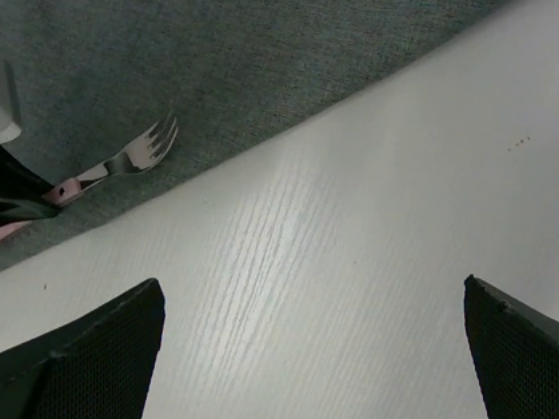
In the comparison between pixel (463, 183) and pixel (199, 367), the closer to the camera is pixel (463, 183).
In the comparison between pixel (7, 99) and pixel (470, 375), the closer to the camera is pixel (7, 99).
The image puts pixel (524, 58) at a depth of 28.6 centimetres.
